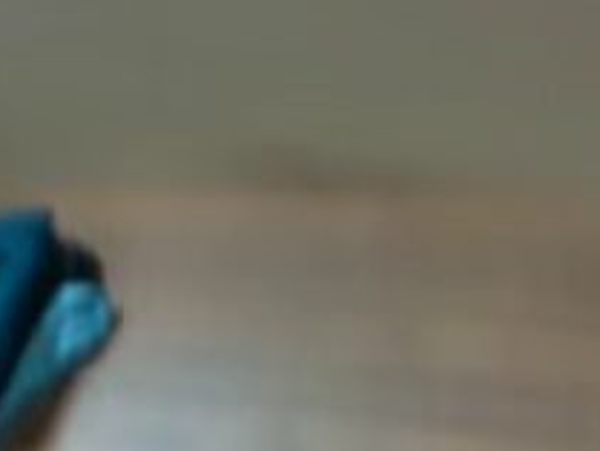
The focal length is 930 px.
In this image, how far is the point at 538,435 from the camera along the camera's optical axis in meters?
0.607

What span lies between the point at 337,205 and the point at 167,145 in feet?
0.571

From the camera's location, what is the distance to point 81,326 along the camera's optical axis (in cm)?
79.1

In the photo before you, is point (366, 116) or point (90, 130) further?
point (90, 130)

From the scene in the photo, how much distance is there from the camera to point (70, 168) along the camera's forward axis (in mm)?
972

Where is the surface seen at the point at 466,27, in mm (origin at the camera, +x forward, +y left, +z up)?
(655, -118, 141)

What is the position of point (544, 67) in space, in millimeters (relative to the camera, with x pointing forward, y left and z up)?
(657, -173, 112)

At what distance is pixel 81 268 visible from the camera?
0.858m

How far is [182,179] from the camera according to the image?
0.913 meters

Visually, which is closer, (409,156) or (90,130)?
(409,156)

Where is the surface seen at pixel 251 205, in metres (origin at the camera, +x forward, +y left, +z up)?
(0.882, 0.046, 0.020)

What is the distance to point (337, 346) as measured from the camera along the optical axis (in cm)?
71.8

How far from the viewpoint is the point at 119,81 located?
2.749 ft

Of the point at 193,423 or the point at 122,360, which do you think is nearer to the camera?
the point at 193,423

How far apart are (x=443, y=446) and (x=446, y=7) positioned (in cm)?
30.0

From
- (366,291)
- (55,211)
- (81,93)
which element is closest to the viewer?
(366,291)

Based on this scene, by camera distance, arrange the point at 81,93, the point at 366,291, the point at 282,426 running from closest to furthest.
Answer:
1. the point at 282,426
2. the point at 366,291
3. the point at 81,93

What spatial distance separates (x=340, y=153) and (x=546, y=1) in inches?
9.69

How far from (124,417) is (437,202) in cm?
31.4

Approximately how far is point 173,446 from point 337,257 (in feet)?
0.681

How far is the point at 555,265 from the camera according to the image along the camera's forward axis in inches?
27.88

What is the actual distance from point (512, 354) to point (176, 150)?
385 millimetres

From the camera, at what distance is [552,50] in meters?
0.643
